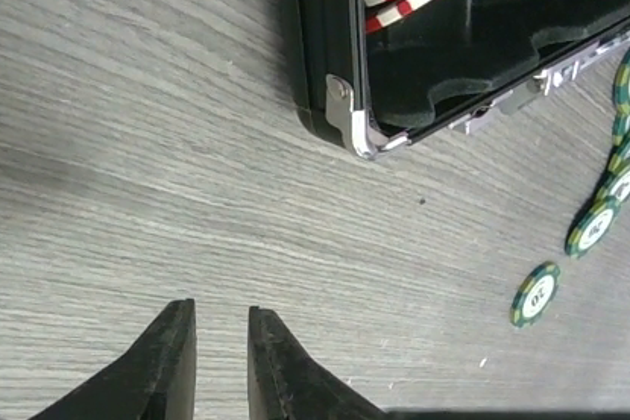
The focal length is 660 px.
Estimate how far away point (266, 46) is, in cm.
18.4
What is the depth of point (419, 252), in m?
0.276
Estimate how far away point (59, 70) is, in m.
0.152
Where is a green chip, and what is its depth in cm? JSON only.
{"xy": [539, 285], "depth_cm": 35.4}
